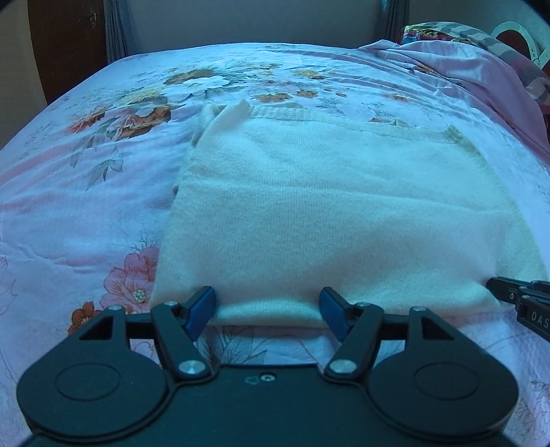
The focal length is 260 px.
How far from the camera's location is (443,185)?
23.0 cm

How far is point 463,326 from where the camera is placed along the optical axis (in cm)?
13.4

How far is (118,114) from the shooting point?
35.2cm

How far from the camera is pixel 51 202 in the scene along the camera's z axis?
21.8cm

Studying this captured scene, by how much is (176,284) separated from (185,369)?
10.2cm

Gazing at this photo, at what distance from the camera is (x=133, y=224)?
194 millimetres

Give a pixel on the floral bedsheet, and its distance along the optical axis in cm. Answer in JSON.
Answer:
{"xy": [86, 192], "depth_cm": 22.6}

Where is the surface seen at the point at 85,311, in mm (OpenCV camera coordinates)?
(-128, 54, 138)

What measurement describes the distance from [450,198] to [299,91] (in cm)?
30.2

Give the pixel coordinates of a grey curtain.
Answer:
[116, 31]

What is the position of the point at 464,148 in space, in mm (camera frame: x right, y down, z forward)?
(289, -125, 279)

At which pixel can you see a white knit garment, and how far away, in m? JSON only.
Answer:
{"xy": [327, 213], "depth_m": 0.190}

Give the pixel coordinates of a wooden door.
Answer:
[65, 41]

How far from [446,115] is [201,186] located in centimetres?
50.0

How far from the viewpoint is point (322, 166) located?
0.233 meters

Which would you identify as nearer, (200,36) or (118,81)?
(118,81)

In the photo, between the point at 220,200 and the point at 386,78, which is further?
the point at 386,78

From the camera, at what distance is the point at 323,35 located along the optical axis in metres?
1.313

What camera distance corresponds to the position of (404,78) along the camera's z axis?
1.832ft

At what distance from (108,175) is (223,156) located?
0.139 m

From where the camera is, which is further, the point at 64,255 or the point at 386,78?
the point at 386,78
